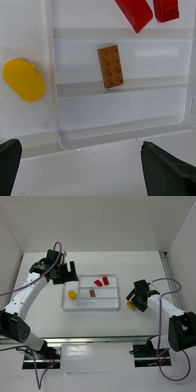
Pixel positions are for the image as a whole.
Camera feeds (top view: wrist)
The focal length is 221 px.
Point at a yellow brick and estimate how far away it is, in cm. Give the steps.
Location: (24, 79)
Endpoints: (8, 60), (42, 97)
Apparent size = sqrt((42 - 8)**2 + (97 - 60)**2) = 50 px
Actual size ~ 6.4 cm
Distance from the camera = focal length * actual size / apparent size = 221 * 6.4 / 50 = 28.3 cm
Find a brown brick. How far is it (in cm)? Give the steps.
Location: (109, 66)
Endpoints: (107, 46), (114, 86)
Apparent size = sqrt((114 - 107)**2 + (86 - 46)**2) = 41 px
Actual size ~ 6.2 cm
Distance from the camera = focal length * actual size / apparent size = 221 * 6.2 / 41 = 33.4 cm
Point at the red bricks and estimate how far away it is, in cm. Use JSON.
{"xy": [133, 8], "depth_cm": 32.6}
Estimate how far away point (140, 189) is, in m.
0.460
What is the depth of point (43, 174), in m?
0.377
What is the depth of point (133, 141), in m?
0.419
